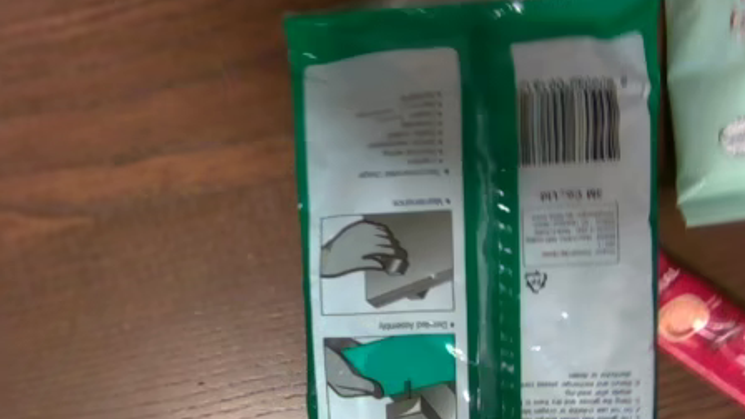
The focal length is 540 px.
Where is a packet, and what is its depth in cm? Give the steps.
Pixel: (478, 103)
Endpoints: (304, 286), (653, 283)
Apparent span = sqrt((653 - 304)**2 + (286 - 283)**2) = 349 px
Real span ~ 13.2 cm
Depth = focal length * real span / apparent span = 540 * 13.2 / 349 = 20.4 cm
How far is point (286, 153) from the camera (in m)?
0.23
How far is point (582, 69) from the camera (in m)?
0.20
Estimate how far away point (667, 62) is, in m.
0.20
